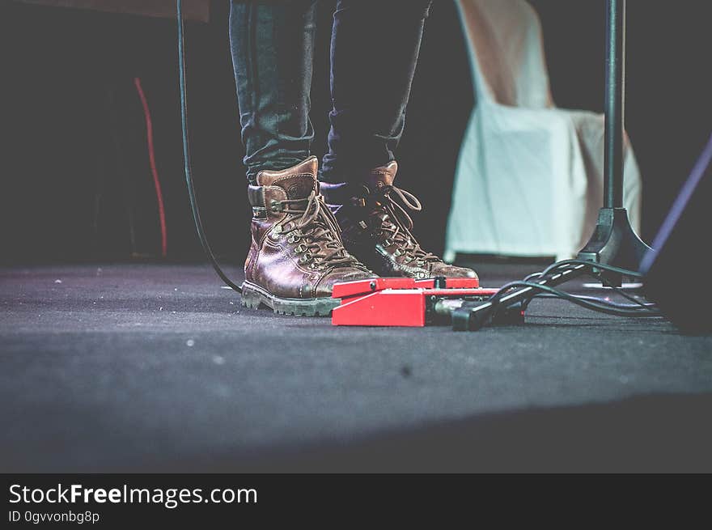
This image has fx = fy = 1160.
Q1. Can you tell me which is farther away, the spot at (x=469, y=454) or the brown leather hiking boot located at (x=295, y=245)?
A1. The brown leather hiking boot located at (x=295, y=245).

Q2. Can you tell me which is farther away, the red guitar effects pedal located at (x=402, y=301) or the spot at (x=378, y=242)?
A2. The spot at (x=378, y=242).

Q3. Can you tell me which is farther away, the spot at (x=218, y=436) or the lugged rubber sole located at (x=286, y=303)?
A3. The lugged rubber sole located at (x=286, y=303).

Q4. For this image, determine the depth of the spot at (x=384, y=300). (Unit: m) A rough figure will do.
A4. Around 1.28 m.

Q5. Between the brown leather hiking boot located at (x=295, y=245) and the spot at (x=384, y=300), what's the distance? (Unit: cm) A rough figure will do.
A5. Around 23 cm.

